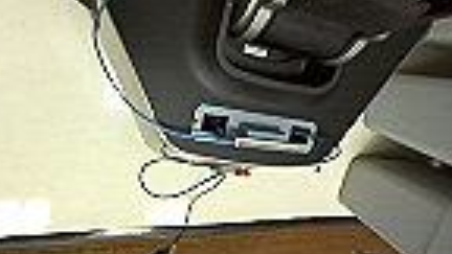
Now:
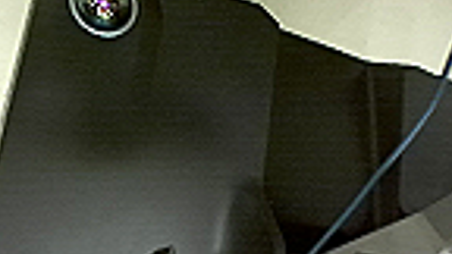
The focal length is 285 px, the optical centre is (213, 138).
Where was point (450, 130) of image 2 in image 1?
out of view
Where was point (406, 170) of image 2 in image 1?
out of view
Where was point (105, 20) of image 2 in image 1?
out of view
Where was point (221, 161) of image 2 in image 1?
out of view
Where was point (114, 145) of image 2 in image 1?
out of view
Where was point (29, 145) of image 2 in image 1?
out of view
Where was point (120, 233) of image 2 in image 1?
out of view
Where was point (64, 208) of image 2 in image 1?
out of view
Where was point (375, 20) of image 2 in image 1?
out of view
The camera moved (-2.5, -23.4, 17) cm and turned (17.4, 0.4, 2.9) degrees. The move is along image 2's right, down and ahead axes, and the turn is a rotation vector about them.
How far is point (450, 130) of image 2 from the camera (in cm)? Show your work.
Match in image 1: out of view, so can't triangulate
Estimated depth ≈ 39.7 cm
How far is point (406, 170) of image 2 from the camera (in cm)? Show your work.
Match in image 1: out of view, so can't triangulate
Estimated depth ≈ 36.0 cm
